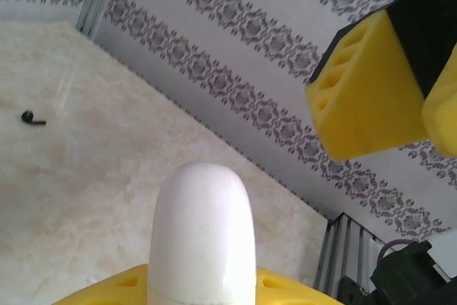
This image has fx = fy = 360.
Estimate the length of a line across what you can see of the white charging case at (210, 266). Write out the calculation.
Physical span ≈ 2.0 cm
Endpoints: (148, 266), (256, 266)
Span in pixels = 256 - 148 = 108 px
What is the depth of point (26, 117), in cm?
46.4
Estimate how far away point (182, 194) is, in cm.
6.7
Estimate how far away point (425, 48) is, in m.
0.14
